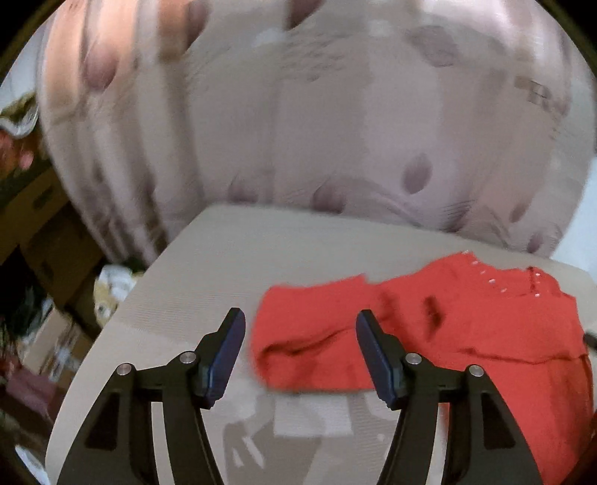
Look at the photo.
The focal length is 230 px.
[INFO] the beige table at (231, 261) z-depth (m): 0.308
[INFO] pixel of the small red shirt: (466, 328)
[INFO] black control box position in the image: No black control box in this image
